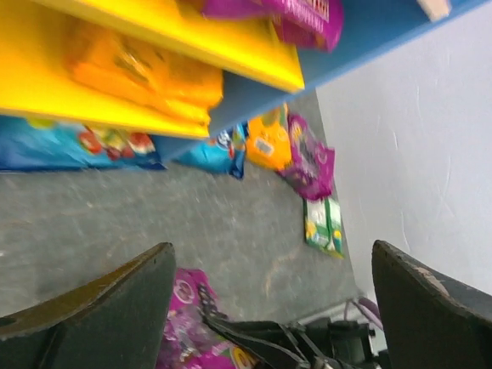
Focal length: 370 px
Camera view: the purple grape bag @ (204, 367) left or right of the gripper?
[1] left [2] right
1
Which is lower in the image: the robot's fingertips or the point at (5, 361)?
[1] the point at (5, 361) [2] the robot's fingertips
1
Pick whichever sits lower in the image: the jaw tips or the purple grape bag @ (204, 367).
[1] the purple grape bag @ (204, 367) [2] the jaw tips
1
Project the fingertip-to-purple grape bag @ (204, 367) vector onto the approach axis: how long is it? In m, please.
0.011 m
